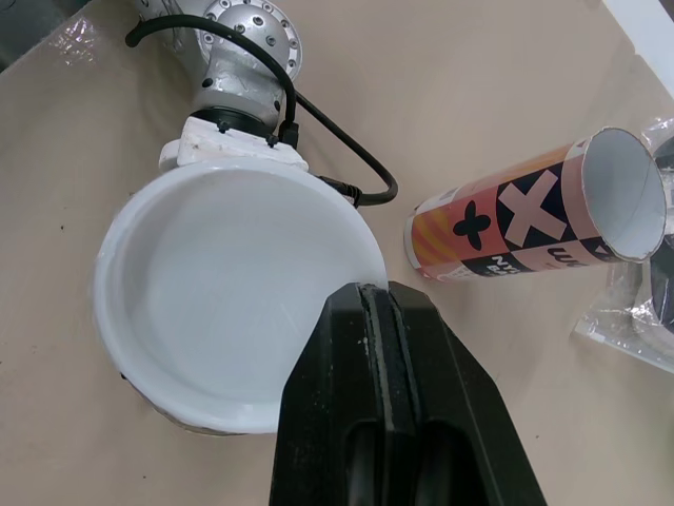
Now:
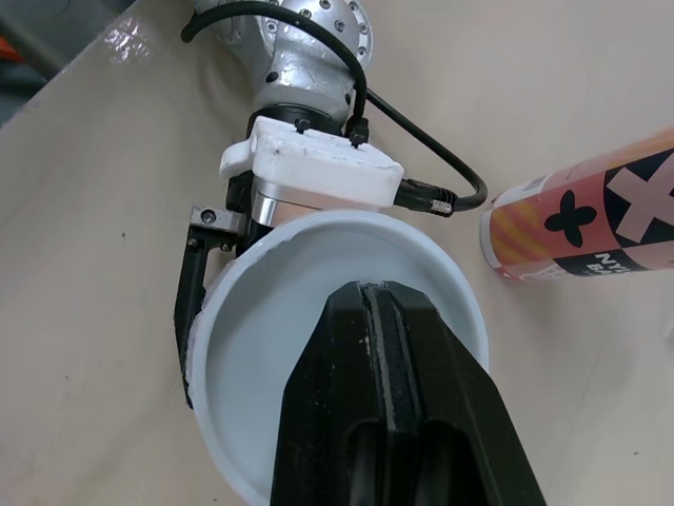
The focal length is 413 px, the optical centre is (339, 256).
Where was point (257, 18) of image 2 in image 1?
[195, 30]
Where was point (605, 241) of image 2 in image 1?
[497, 245]
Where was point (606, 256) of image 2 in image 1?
[499, 258]
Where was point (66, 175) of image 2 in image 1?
[7, 168]
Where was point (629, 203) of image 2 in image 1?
[513, 213]
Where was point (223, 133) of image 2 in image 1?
[168, 132]
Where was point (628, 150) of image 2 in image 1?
[515, 168]
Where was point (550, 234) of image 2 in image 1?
[457, 238]
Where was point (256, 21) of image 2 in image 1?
[195, 33]
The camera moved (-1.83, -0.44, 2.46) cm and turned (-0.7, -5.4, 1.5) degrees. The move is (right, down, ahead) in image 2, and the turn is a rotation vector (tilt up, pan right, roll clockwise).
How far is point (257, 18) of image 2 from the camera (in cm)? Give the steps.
In image 1: (195, 30)
Lens distortion: small
With the camera's turn undone = (195, 30) rotated by (0.7, 5.4, -1.5) degrees = (231, 33)
Parallax in x = 231 - 257 = -26 px
Pixels from centre = 231 - 339 = -108 px
Depth = (focal length × move right - pixels from centre × move ahead) / parallax = (413 × (-1.83) - (-108) × 2.46) / (-26) = (-755.79 - (-265.68)) / (-26) = -490.11 / (-26) = 18.9 cm
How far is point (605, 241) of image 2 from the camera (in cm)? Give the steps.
In image 1: (497, 245)
Lens distortion: small
With the camera's turn undone = (497, 245) rotated by (0.7, 5.4, -1.5) degrees = (543, 235)
Parallax in x = 543 - 605 = -62 px
Pixels from centre = 543 - 339 = 204 px
Depth = (focal length × move right - pixels from centre × move ahead) / parallax = (413 × (-1.83) - 204 × 2.46) / (-62) = (-755.79 - 501.84) / (-62) = -1257.63 / (-62) = 20.3 cm
